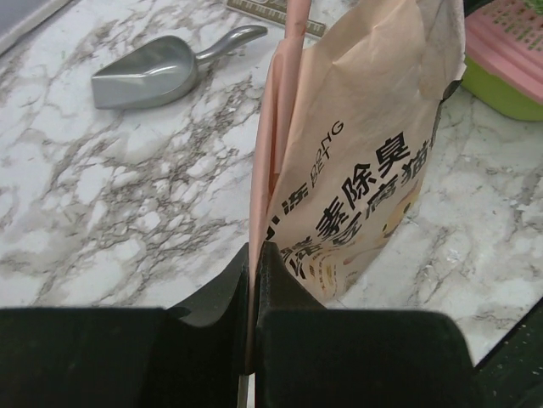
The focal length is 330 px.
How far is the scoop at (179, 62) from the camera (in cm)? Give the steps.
Actual size ≈ 22.0 cm
Edge pixels: (94, 105), (253, 25)
Apparent size = sqrt((253 - 94)^2 + (105 - 25)^2) = 178 px
Distance from the camera = focal length * actual size / apparent size = 330 * 22.0 / 178 = 40.8 cm
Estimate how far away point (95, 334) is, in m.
0.03
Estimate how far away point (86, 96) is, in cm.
45.4
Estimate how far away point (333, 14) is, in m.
0.44
